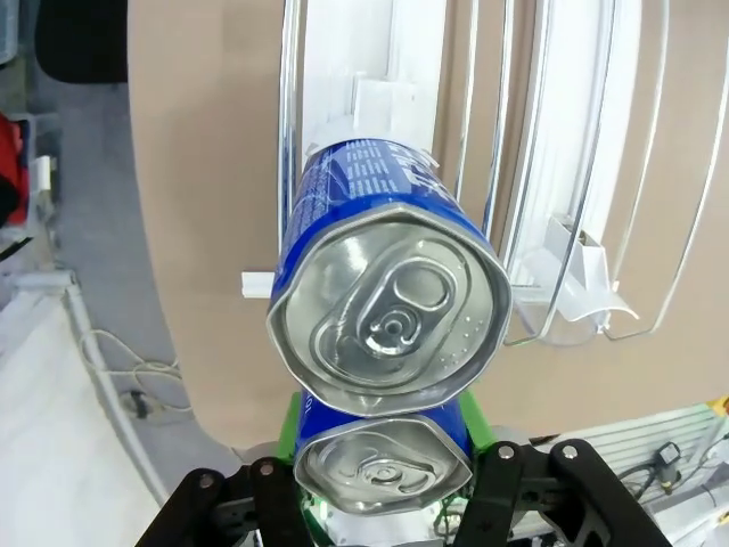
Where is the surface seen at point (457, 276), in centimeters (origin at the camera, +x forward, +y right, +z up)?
(8.2, 1.7, 0.4)

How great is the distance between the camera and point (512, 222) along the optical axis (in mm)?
221

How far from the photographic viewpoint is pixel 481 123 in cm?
19.7

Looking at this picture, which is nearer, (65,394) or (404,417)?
(404,417)

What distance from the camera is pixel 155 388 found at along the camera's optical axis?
1446 millimetres

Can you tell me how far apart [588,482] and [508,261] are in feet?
0.524

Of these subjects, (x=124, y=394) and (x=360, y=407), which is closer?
(x=360, y=407)

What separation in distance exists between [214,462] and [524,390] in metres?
1.774

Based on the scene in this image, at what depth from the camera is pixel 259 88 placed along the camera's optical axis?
0.183 meters

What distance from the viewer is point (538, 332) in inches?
10.22

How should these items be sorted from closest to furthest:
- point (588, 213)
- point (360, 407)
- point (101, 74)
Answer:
1. point (360, 407)
2. point (588, 213)
3. point (101, 74)

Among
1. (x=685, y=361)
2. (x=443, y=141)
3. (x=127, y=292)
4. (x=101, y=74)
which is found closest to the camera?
(x=443, y=141)

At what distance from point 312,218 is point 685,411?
80.9 centimetres

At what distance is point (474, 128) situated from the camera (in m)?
0.199

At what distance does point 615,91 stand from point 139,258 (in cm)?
133.9

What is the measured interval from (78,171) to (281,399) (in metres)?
1.218

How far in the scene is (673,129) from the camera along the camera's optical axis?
0.201 metres

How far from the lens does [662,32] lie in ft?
0.550

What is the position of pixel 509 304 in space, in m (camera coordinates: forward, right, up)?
(0.085, 0.029, -0.002)

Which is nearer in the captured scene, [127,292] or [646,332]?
[646,332]

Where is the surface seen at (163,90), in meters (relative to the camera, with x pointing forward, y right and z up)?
(0.177, -0.109, 0.106)

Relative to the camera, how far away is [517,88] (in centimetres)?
18.8
